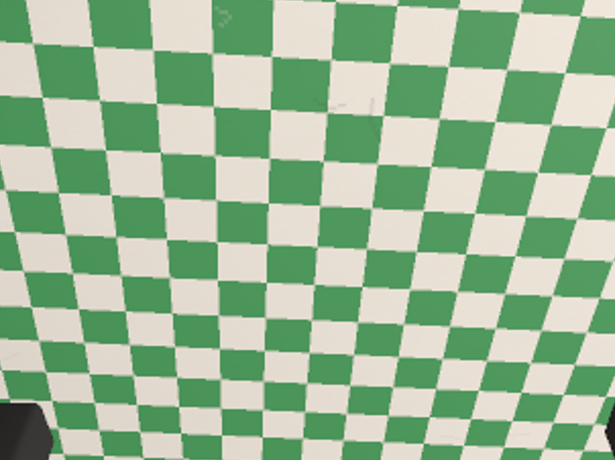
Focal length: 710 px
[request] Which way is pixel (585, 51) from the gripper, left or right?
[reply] The side of the gripper that pixel (585, 51) is on is the right.
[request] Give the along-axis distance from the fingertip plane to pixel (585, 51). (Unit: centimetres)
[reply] The remaining forward travel before the fingers are even with pixel (585, 51) is 1.1 centimetres.
